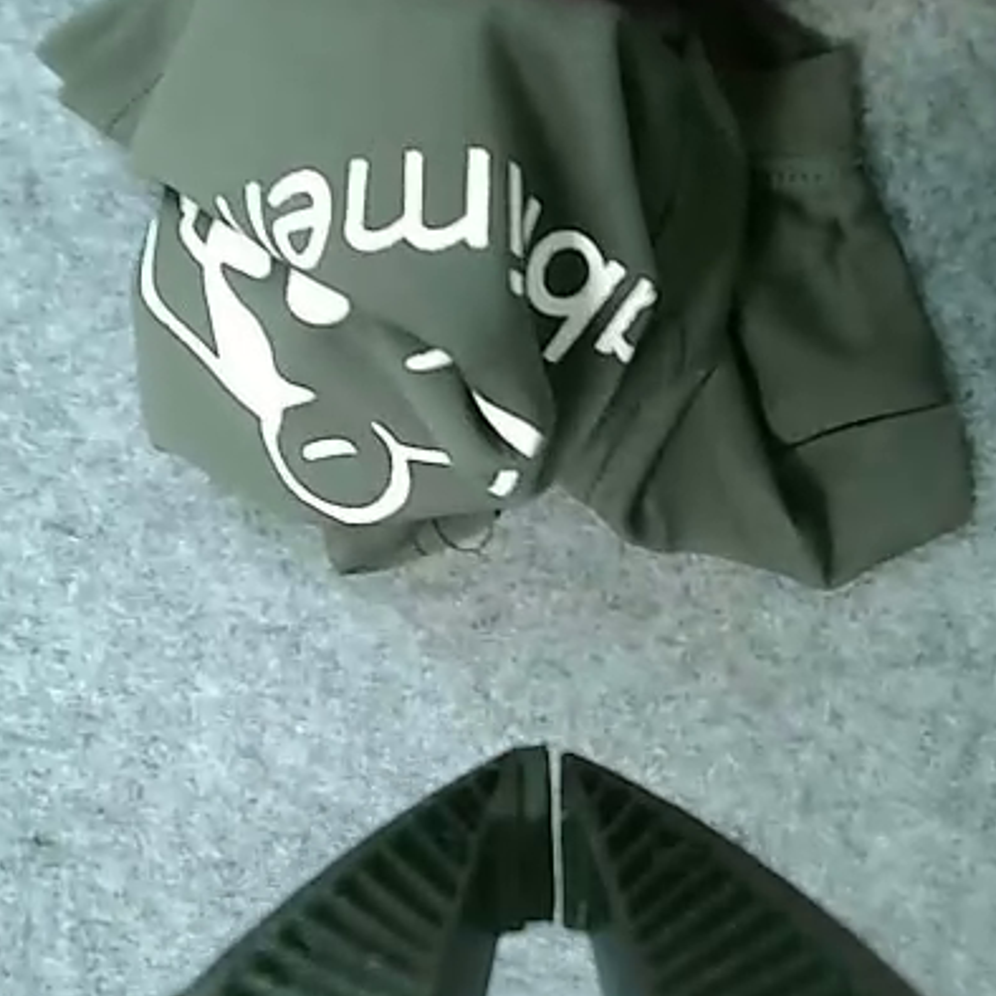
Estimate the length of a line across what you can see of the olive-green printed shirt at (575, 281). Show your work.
Physical span ~ 14.6 cm
Endpoints: (135, 281), (913, 281)
Span in the image = 913 - 135 = 778 px
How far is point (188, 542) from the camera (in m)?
0.266
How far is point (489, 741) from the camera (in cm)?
26.0
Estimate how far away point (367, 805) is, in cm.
26.9
